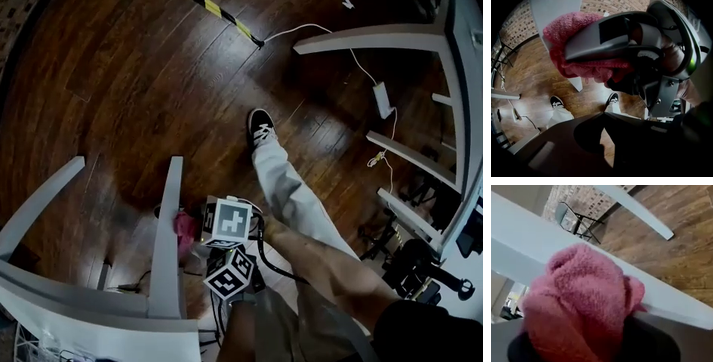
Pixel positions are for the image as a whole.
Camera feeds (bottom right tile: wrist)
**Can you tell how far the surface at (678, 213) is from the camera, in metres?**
0.63 m

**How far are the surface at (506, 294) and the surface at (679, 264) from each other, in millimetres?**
973 mm

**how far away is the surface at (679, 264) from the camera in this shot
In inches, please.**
22 in

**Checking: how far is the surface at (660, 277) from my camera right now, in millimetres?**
634 mm

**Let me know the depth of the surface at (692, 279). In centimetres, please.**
48 cm

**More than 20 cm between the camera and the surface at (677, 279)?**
yes

